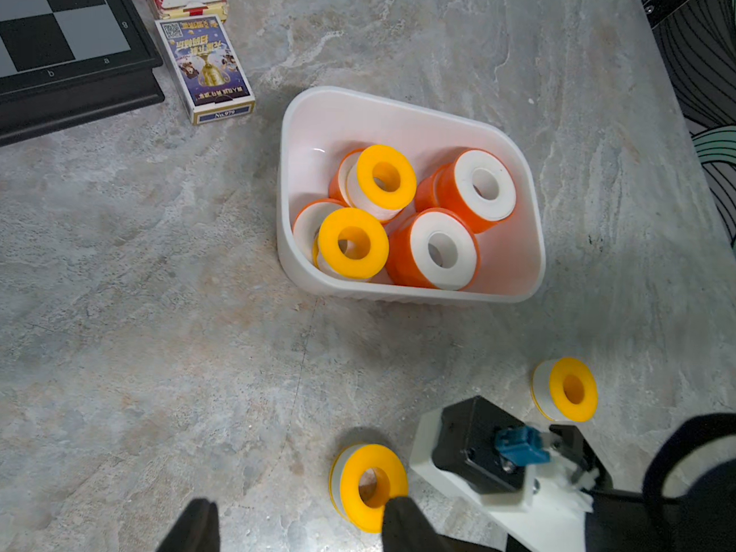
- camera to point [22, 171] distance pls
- ~0.255 metres
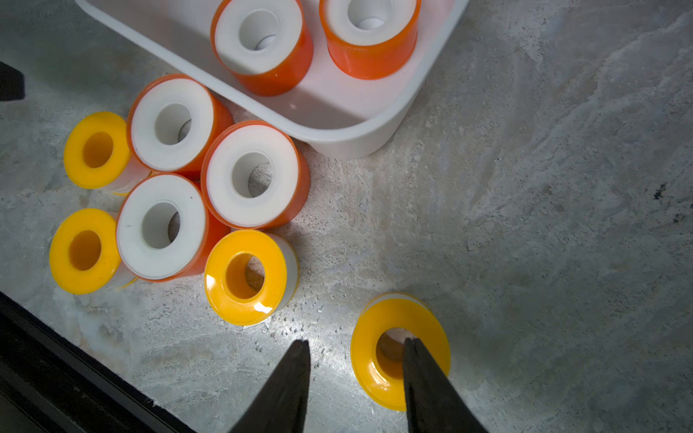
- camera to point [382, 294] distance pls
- ~0.169 metres
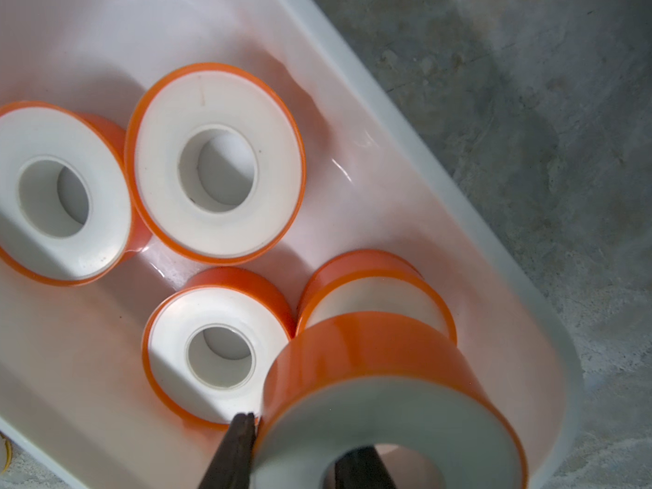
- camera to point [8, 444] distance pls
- ~0.176 metres
